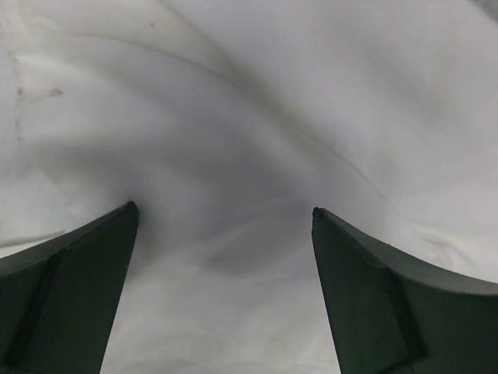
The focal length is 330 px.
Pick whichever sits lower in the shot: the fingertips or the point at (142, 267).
The point at (142, 267).

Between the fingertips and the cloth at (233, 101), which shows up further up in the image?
The cloth at (233, 101).

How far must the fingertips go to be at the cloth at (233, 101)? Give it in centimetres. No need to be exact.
5 centimeters.

